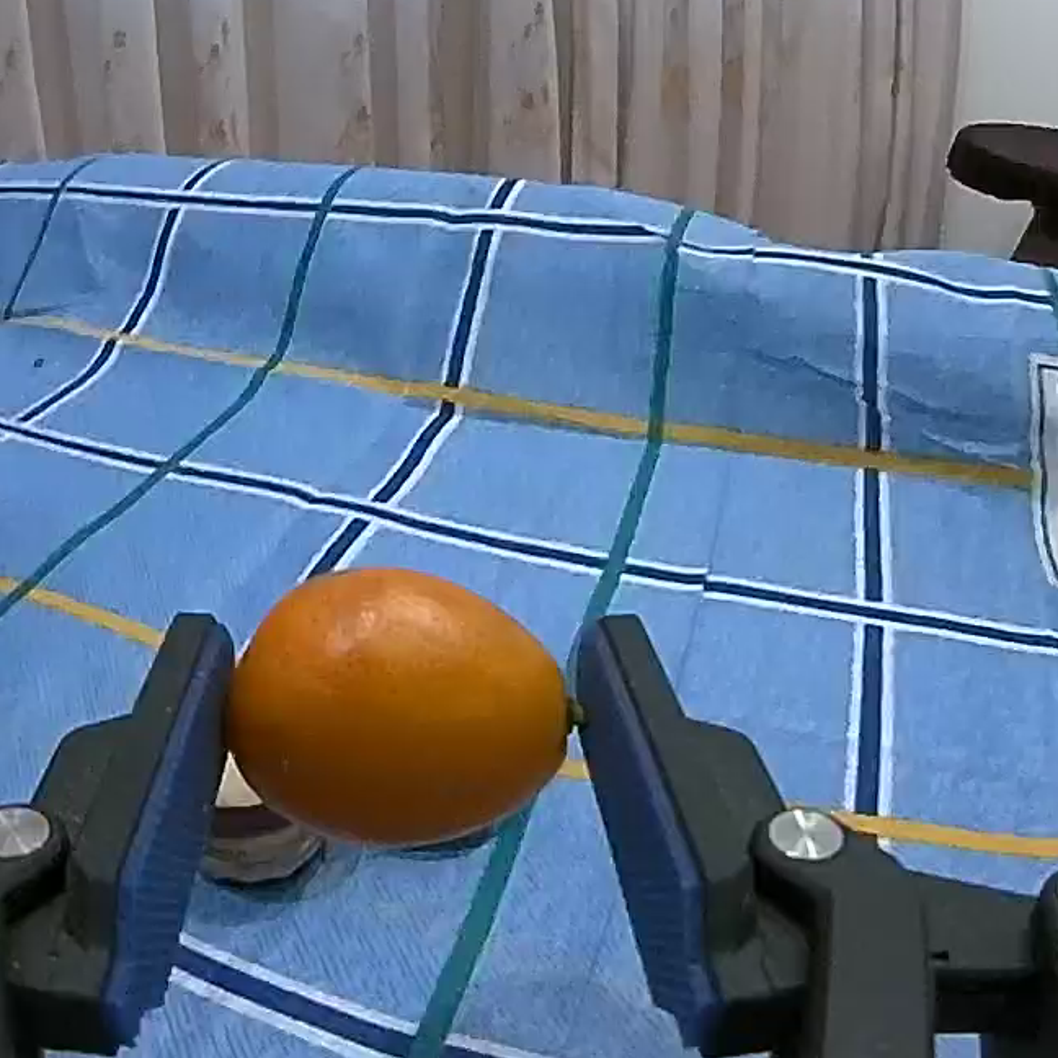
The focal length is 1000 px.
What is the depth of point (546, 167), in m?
1.46
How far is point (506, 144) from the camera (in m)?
1.45
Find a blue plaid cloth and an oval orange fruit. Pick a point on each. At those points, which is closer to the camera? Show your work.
Blue plaid cloth: pixel (209, 387), depth ≈ 39.3 cm
Oval orange fruit: pixel (391, 712), depth ≈ 10.4 cm
Comparison: 10.4 < 39.3
Closer to the camera: oval orange fruit
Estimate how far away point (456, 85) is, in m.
1.43
